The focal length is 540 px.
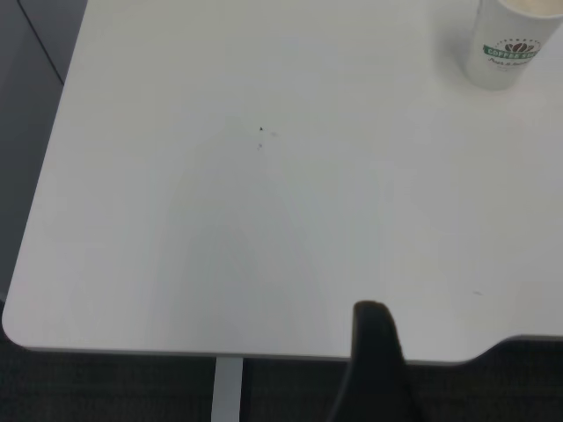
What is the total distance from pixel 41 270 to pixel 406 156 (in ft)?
1.199

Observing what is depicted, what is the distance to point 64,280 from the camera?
1.603 ft

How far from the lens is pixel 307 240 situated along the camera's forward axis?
1.665 ft

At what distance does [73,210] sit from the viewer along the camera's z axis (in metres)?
0.520

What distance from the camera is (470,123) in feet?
1.864

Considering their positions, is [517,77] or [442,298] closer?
[442,298]

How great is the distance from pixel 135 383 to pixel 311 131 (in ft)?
2.873

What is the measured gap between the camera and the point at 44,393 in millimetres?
1204

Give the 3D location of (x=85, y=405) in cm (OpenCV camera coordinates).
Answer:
(-44.2, 41.4, 119.3)

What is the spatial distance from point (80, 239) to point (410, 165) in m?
0.328

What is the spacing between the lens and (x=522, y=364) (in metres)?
1.247

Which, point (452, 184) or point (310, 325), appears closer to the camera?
point (310, 325)

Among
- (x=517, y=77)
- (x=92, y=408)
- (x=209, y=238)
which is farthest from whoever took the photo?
(x=92, y=408)

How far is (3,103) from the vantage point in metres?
0.824

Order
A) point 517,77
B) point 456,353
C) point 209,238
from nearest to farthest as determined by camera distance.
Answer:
point 456,353 < point 209,238 < point 517,77

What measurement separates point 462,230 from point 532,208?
0.244 ft

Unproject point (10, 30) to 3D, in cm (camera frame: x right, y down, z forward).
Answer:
(-42.2, -28.6, 83.0)

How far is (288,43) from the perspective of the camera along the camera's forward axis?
61.7 cm

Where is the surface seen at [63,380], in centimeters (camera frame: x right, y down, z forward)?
(-50.0, 36.5, 121.7)

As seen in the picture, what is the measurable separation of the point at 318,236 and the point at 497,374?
920mm

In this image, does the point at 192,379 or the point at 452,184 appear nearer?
the point at 452,184

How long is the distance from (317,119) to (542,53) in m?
0.270

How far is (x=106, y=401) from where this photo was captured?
3.925ft
